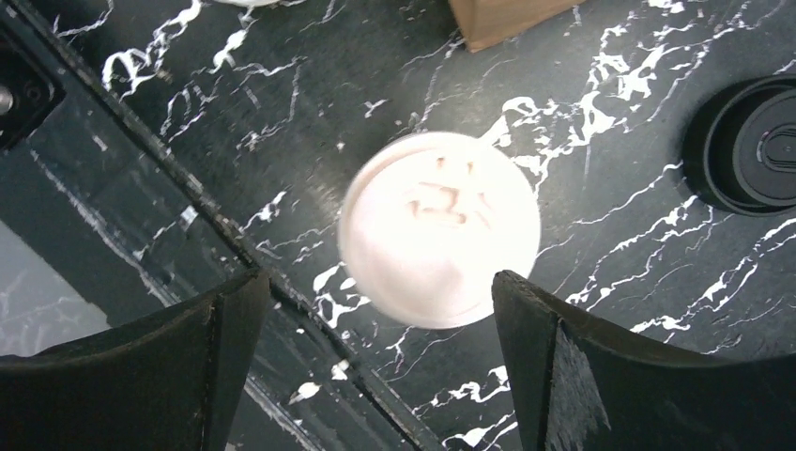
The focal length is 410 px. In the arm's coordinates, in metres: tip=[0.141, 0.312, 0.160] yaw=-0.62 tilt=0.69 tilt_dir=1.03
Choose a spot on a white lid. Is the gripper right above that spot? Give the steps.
White lid: at (437, 227)
Spot straight below the gripper: (385, 254)
Gap right in the image ~ 0.024 m
Gap up in the image ~ 0.012 m
Image right, in the arm's axes = (cos(yaw), sin(yaw)) = (cos(-0.62), sin(-0.62)) = (0.814, -0.581)
Image up, in the arm's axes = (-sin(yaw), cos(yaw)) = (0.581, 0.814)
Move = gap right * image right + gap up * image up = 0.024 * (0.814, -0.581) + 0.012 * (0.581, 0.814) = (0.027, -0.004) m
Goal = tip + move = (0.141, 0.312) + (0.027, -0.004) = (0.168, 0.308) m
Length of the move = sqrt(0.027**2 + (-0.004)**2) = 0.027 m
Lined up (within 0.02 m)? 0.027 >= 0.02, so no
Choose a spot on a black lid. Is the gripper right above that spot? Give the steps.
Black lid: at (739, 147)
Spot straight below the gripper: (385, 254)
Gap right in the image ~ 0.211 m
Gap up in the image ~ 0.049 m
Image right, in the arm's axes = (cos(yaw), sin(yaw)) = (cos(-0.62), sin(-0.62)) = (0.814, -0.581)
Image up, in the arm's axes = (-sin(yaw), cos(yaw)) = (0.581, 0.814)
Move = gap right * image right + gap up * image up = 0.211 * (0.814, -0.581) + 0.049 * (0.581, 0.814) = (0.200, -0.083) m
Goal = tip + move = (0.141, 0.312) + (0.200, -0.083) = (0.341, 0.229) m
Length of the move = sqrt(0.200**2 + (-0.083)**2) = 0.217 m
Lined up (within 0.02 m)? 0.217 >= 0.02, so no
